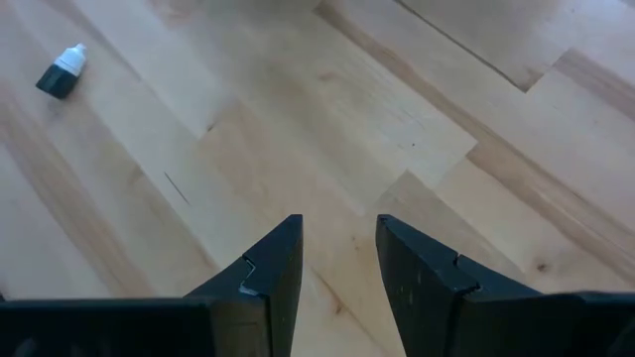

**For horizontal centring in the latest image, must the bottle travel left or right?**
right

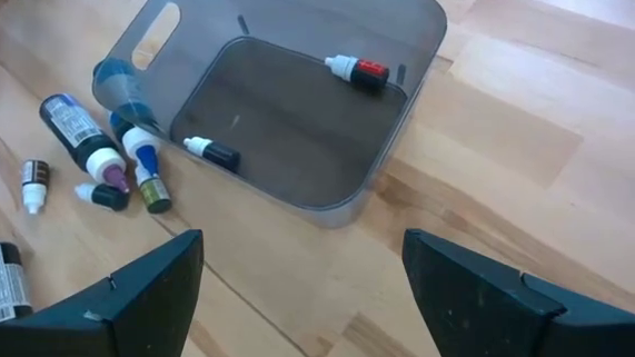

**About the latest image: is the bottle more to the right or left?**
left

